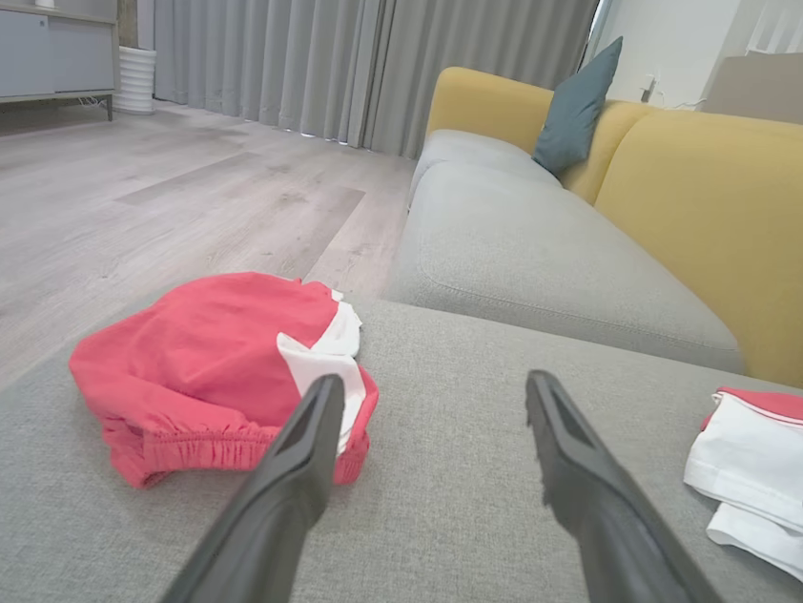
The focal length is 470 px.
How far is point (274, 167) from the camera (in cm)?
241.3
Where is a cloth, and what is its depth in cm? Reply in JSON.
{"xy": [786, 444], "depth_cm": 29.6}
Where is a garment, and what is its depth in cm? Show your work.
Location: (196, 375)
Edges: (77, 382), (367, 376)
Span in pixels = √((367 - 77)² + (382 - 376)²) = 290 px
Actual span ≈ 15.7 cm
Distance from the camera = focal length × actual span / span in pixels = 470 × 15.7 / 290 = 25.4 cm
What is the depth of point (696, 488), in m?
0.301
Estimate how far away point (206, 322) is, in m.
0.286
